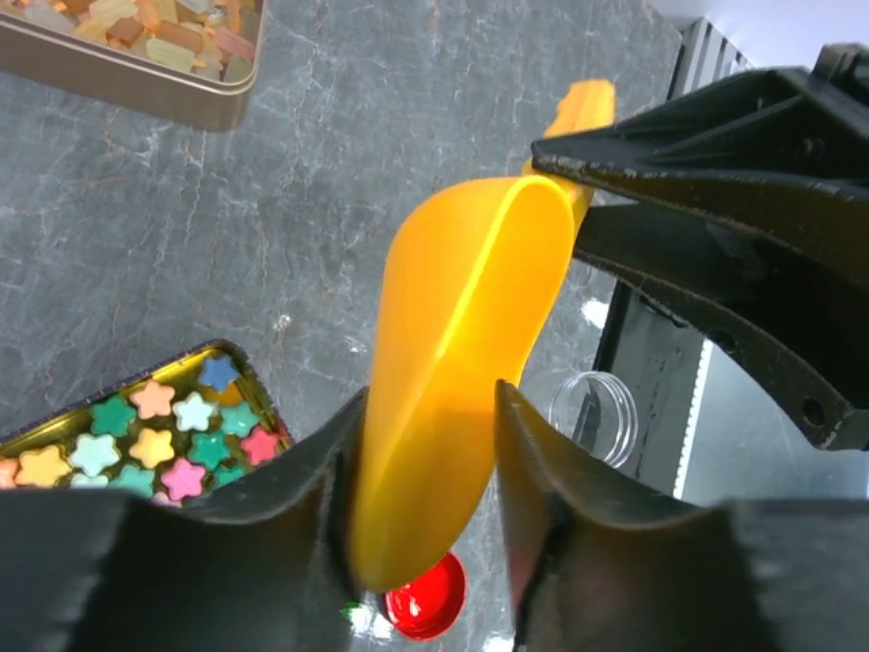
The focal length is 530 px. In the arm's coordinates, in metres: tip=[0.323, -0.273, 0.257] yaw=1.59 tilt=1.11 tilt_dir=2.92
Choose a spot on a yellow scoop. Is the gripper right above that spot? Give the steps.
Yellow scoop: pixel (478, 258)
Spot straight below the gripper: (436, 394)
Gap right in the image: about -0.004 m
Gap up in the image: about 0.029 m
Image right, in the arm's axes = (cos(yaw), sin(yaw)) = (cos(1.59), sin(1.59)) = (-0.019, 1.000)
Image up, in the arm's axes = (-sin(yaw), cos(yaw)) = (-1.000, -0.019)
Move = gap right * image right + gap up * image up = -0.004 * (-0.019, 1.000) + 0.029 * (-1.000, -0.019) = (-0.029, -0.005) m
New position = tip + move = (0.323, -0.273) + (-0.029, -0.005) = (0.294, -0.278) m
Distance to move = sqrt((-0.029)^2 + (-0.005)^2) = 0.029 m
Lined up (within 0.02 m)? 0.029 >= 0.02, so no
